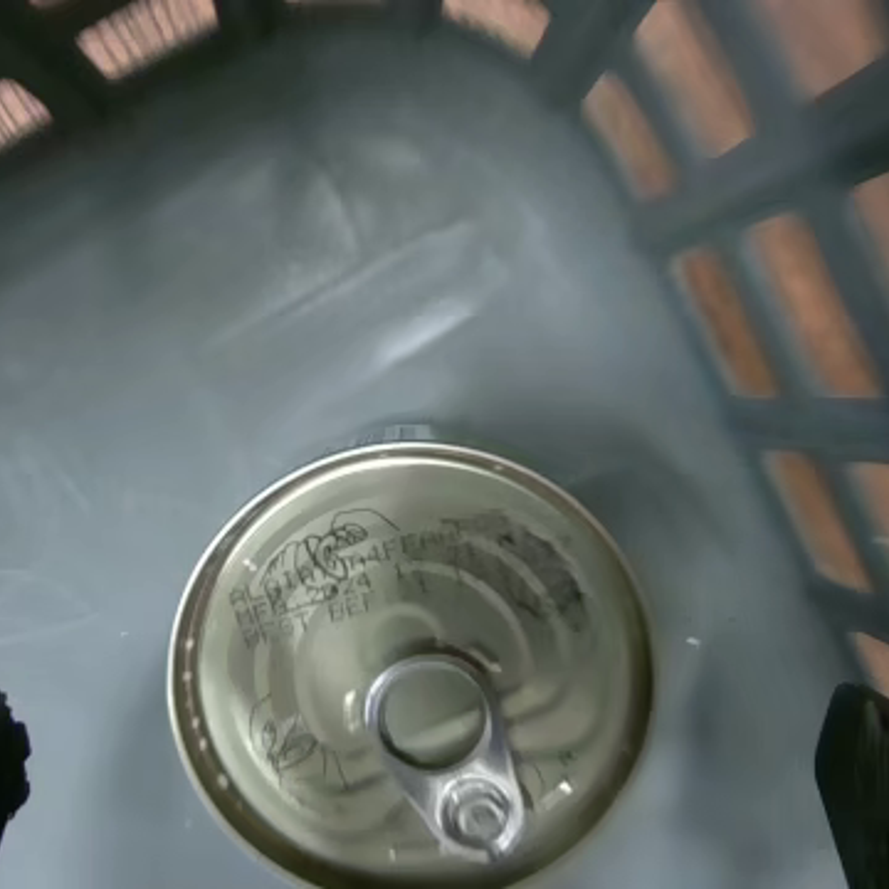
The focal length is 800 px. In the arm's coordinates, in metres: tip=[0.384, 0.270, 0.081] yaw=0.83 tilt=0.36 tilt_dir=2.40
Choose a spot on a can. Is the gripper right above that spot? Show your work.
Can: at (411, 680)
Spot straight below the gripper: (414, 654)
Gap right in the image ≈ 0.000 m
Gap up in the image ≈ -0.004 m
Image right, in the arm's axes = (cos(yaw), sin(yaw)) = (cos(0.83), sin(0.83)) = (0.675, 0.738)
Image up, in the arm's axes = (-sin(yaw), cos(yaw)) = (-0.738, 0.675)
Move = gap right × image right + gap up × image up = 0.000 × (0.675, 0.738) + (-0.004) × (-0.738, 0.675) = (0.003, -0.003) m
New position = tip + move = (0.384, 0.270) + (0.003, -0.003) = (0.387, 0.267) m
Length of the move = √(0.003² + (-0.003)²) = 0.004 m
Lined up (within 0.02 m)? 0.004 < 0.02, so yes
